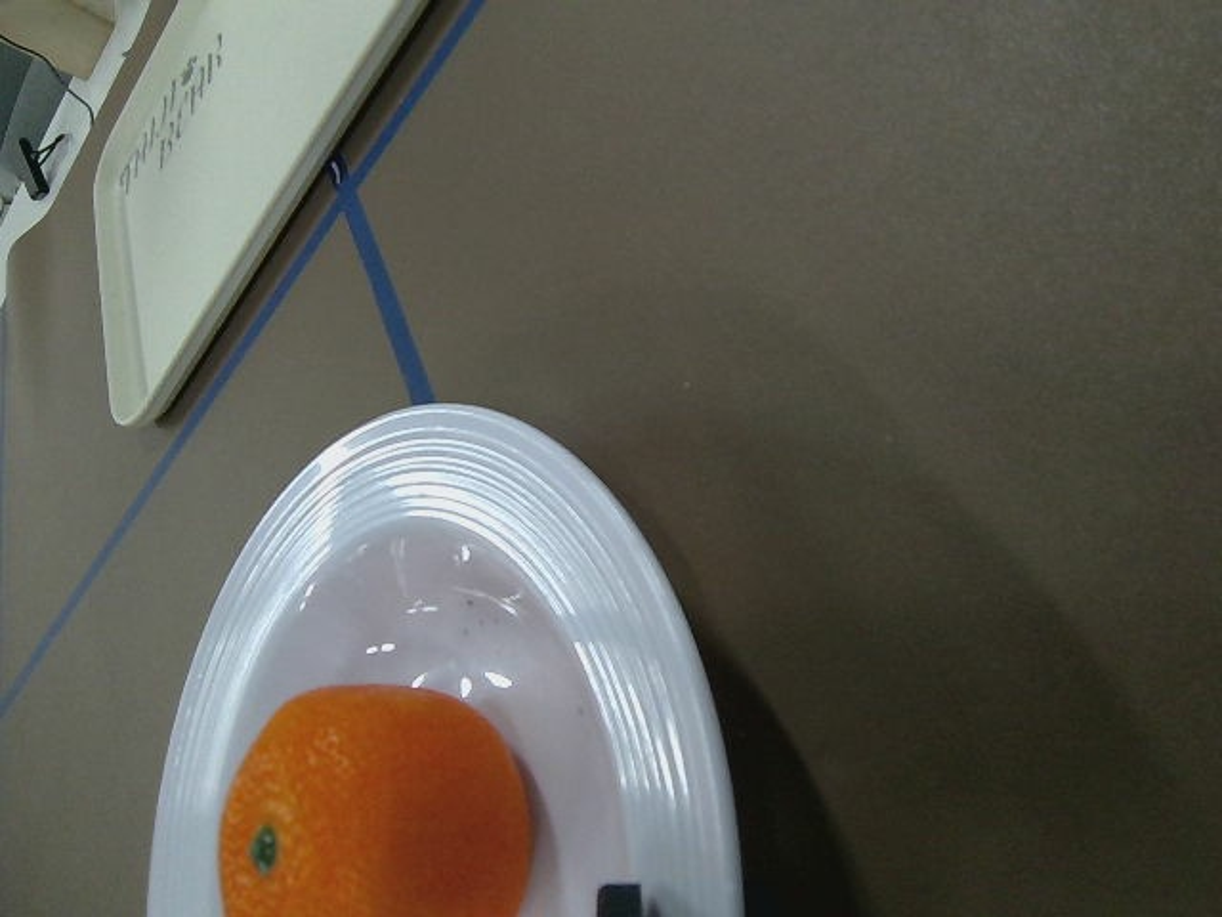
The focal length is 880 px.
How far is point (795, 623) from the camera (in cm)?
18.5
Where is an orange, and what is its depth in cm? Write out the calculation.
Location: (375, 801)
Edges: (228, 801), (526, 801)
Apparent size = 526 - 228 = 298 px
Actual size ≈ 6.3 cm
Depth = focal length × actual size / apparent size = 880 × 6.3 / 298 = 18.6 cm
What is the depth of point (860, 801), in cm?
16.7
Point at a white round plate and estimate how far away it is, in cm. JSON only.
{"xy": [443, 553], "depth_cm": 22.0}
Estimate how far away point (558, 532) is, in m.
0.18
